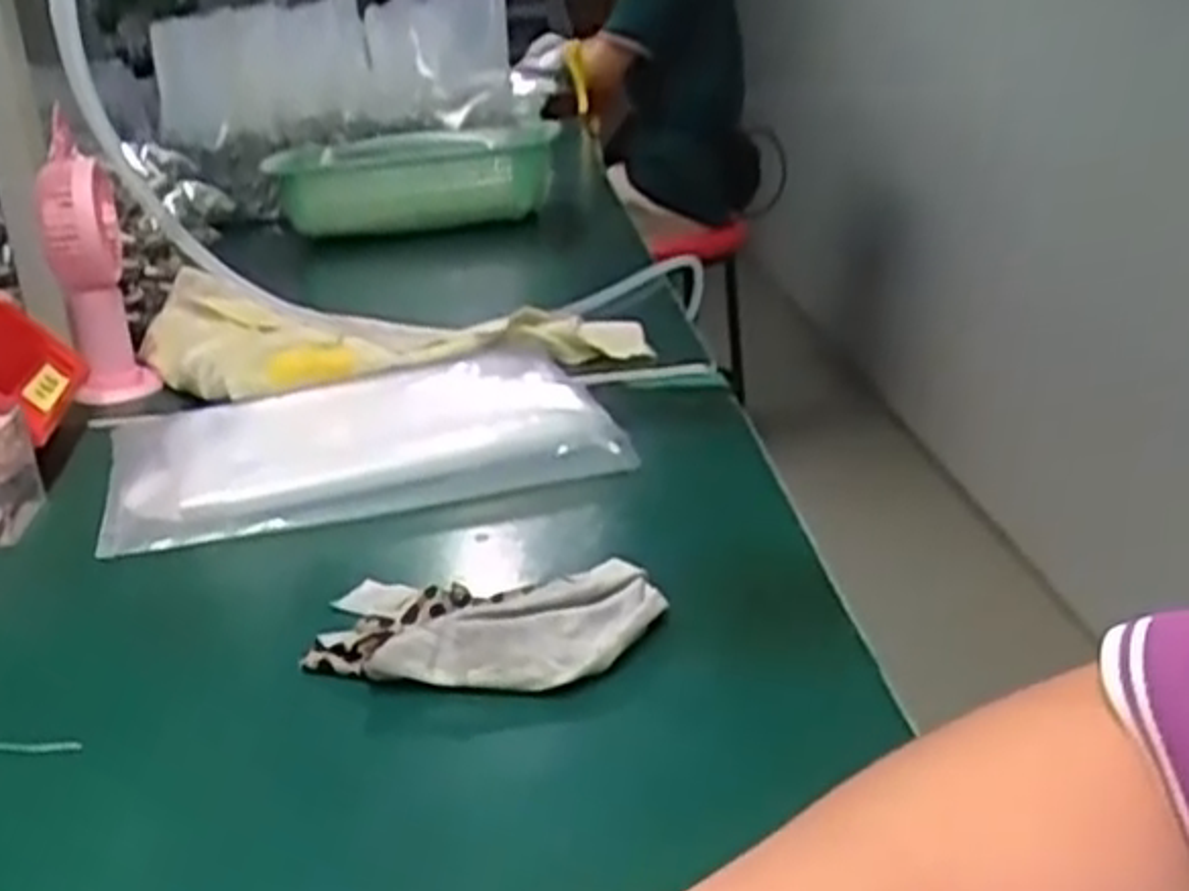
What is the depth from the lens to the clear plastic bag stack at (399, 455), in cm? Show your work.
Edge pixels: (99, 527), (625, 431)
True size parallel to the image plane ≈ 28.5 cm
Size in pixels = √((625 - 99)² + (527 - 431)²) = 535 px
Focal length ≈ 1230 px
Distance from the camera = focal length · true size / size in pixels = 1230 · 28.5 / 535 = 65.5 cm
